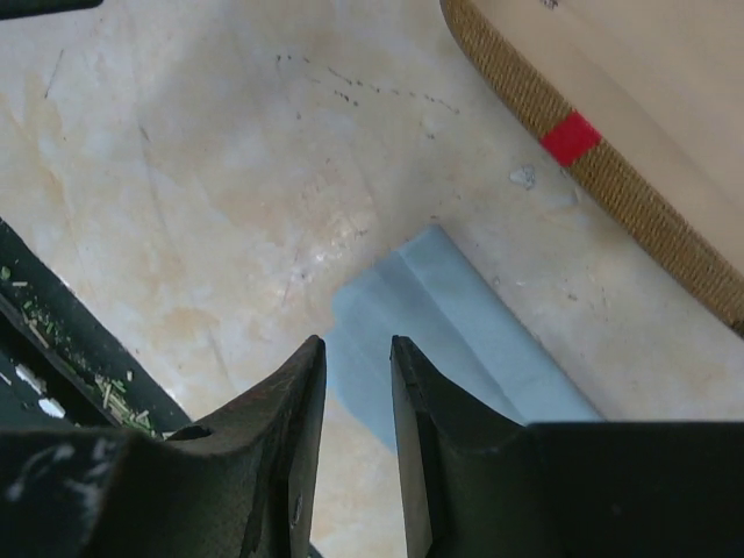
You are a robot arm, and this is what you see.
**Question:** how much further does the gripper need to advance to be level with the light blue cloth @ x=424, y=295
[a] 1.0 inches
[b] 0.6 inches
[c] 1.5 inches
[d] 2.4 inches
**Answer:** a

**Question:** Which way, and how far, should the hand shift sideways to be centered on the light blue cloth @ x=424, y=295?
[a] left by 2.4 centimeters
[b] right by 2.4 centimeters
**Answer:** b

